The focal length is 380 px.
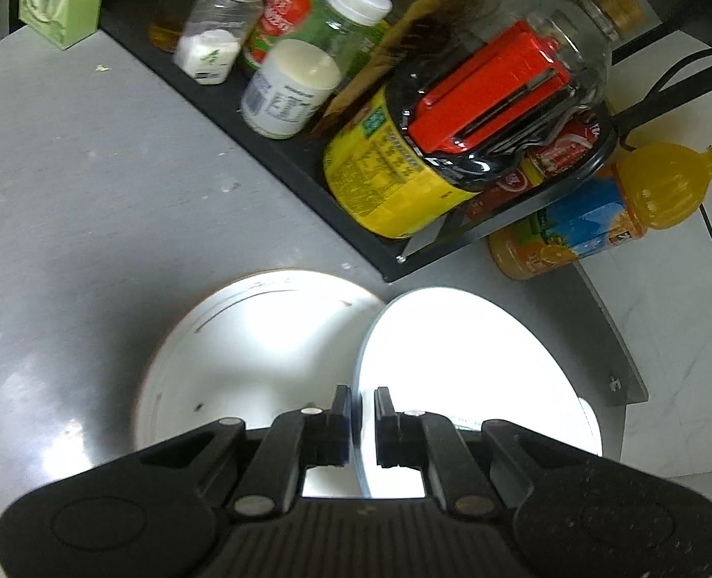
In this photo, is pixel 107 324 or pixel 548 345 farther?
pixel 548 345

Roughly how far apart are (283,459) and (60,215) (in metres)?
0.199

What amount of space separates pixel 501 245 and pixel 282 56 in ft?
0.913

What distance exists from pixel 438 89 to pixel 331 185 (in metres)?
0.096

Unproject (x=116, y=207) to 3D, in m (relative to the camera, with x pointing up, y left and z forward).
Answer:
(0.050, 0.143, 0.189)

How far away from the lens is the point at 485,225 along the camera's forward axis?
8.23 inches

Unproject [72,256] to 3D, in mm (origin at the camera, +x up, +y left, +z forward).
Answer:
(21, 159, 167)

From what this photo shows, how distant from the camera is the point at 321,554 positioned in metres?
0.046

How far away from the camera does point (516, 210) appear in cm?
19.1

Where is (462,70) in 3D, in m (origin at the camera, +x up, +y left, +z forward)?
(0.112, -0.053, 0.163)

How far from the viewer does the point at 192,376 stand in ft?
0.576

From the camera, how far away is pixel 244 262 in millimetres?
228

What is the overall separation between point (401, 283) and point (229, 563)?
26.6 centimetres

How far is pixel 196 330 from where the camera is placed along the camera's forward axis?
176mm

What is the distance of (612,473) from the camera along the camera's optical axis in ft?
0.188

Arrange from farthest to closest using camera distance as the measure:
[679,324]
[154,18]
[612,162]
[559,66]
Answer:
[679,324], [612,162], [154,18], [559,66]

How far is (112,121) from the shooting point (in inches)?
7.74

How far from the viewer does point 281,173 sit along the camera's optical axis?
248 mm

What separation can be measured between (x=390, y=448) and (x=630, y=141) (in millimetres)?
337

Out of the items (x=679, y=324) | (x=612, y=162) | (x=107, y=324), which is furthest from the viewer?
(x=679, y=324)

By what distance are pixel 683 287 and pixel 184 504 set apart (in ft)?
1.813

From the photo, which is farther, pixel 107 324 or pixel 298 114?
pixel 298 114

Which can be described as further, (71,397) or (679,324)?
(679,324)
